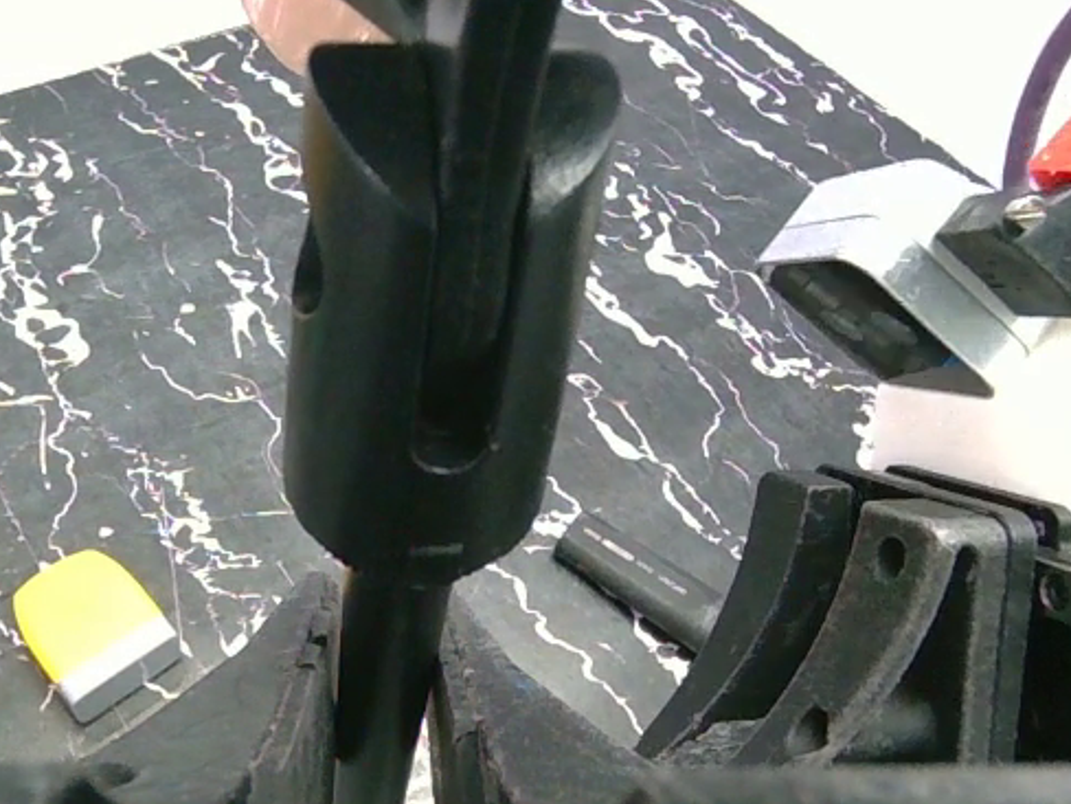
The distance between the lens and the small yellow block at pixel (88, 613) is 33.5cm.
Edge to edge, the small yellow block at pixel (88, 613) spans 4.4cm.
